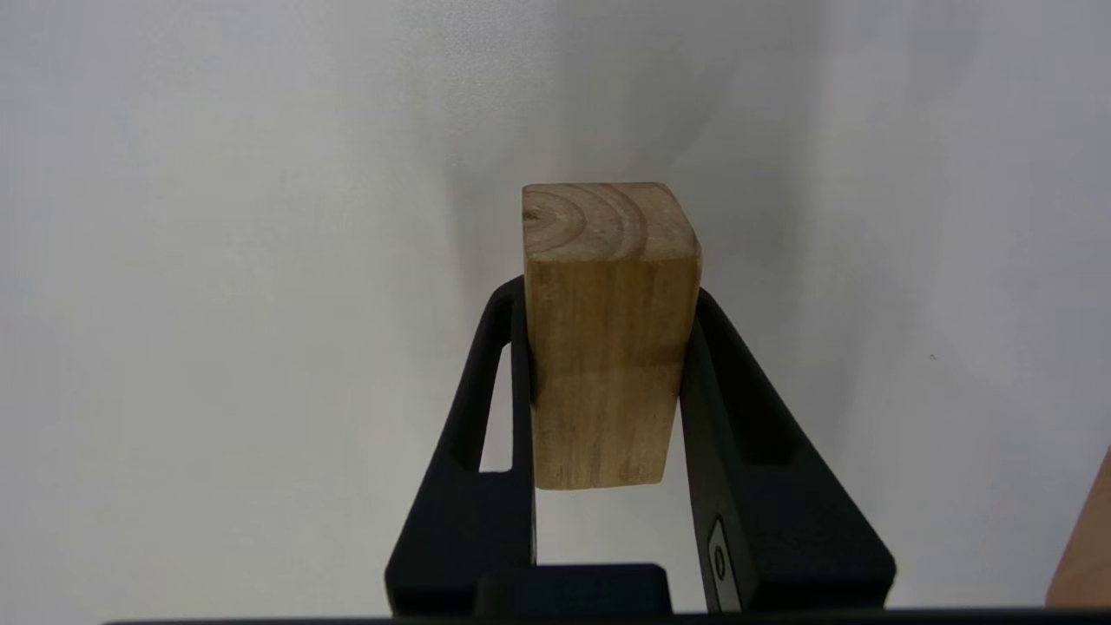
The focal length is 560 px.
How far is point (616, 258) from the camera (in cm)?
9.2
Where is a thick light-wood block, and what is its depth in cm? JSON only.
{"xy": [607, 347], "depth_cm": 10.1}
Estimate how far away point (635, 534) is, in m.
0.200
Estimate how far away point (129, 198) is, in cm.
14.5
